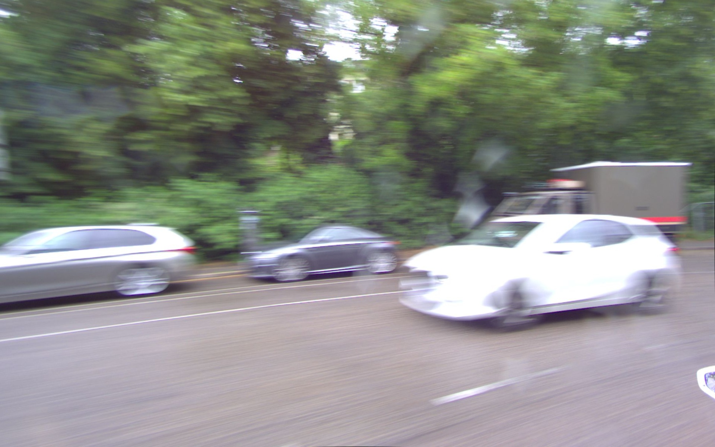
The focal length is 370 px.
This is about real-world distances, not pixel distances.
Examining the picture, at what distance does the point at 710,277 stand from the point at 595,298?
18.0 ft

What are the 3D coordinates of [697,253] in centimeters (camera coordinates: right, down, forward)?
(1123, 86, 1222)

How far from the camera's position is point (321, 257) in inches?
365

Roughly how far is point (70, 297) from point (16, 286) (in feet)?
2.61

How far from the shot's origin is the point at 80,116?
1209cm

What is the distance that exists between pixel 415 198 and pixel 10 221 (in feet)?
44.4

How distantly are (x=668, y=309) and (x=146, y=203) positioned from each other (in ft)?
41.5

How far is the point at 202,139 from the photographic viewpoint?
13.3 m

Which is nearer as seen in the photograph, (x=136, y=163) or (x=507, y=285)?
(x=507, y=285)

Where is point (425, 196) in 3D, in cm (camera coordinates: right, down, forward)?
(268, -119, 1500)

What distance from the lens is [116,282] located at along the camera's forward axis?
23.8 feet

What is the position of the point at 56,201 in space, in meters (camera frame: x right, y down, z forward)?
(-8.67, -0.68, 10.48)

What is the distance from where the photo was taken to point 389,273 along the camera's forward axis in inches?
368

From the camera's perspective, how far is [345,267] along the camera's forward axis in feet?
33.6

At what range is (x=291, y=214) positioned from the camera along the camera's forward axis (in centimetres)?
1299

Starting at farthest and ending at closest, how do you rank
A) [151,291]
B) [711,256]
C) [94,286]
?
[711,256]
[151,291]
[94,286]

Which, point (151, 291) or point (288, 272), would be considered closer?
point (151, 291)

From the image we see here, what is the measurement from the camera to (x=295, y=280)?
28.6ft

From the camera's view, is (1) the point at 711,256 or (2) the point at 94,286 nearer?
(2) the point at 94,286

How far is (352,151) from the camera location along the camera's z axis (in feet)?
53.4

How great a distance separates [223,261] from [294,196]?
126 inches

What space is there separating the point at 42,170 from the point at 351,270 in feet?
31.1

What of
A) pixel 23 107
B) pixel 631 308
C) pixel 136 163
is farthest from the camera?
pixel 136 163
